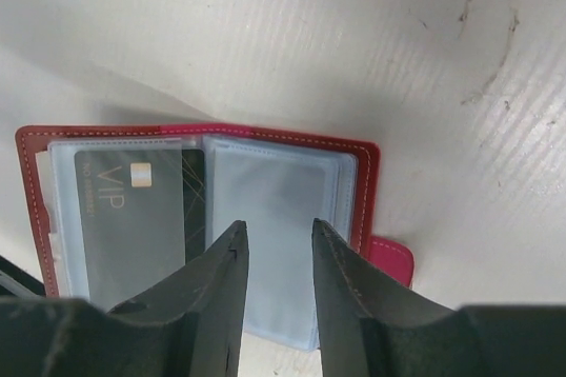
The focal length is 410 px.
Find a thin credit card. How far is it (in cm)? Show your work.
Pixel: (141, 197)
Opposite edges: (82, 229), (203, 229)
Apparent size = 203 - 82 = 121 px
True size ≈ 5.5 cm
Depth = focal length * true size / apparent size = 410 * 5.5 / 121 = 18.6 cm
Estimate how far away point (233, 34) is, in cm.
17.6
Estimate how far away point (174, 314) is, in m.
0.070
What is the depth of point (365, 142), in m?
0.169
